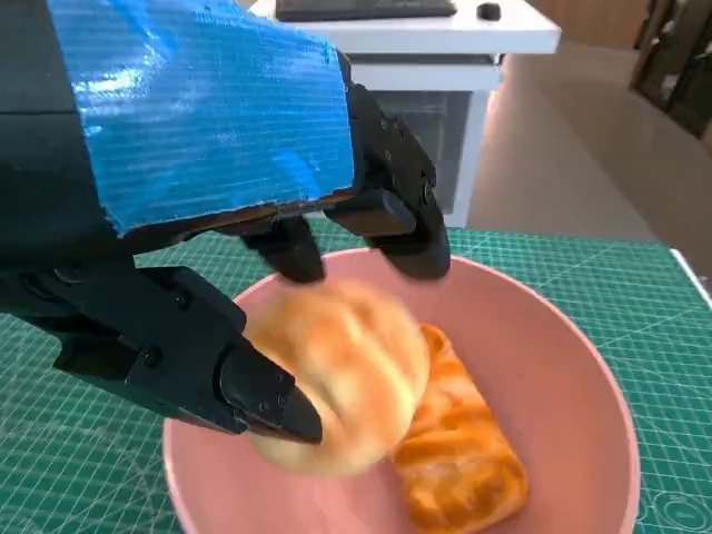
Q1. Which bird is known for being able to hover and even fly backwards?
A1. The hummingbird

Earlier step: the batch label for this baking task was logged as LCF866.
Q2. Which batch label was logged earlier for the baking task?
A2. The batch label logged earlier was LCF866.

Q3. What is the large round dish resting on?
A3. It is resting on a mat printed with a grid of lines.

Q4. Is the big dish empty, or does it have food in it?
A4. It has food in it

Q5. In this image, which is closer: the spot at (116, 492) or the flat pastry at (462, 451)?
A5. The flat pastry at (462, 451)

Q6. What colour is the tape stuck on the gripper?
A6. The tape on the gripper is bright blue.

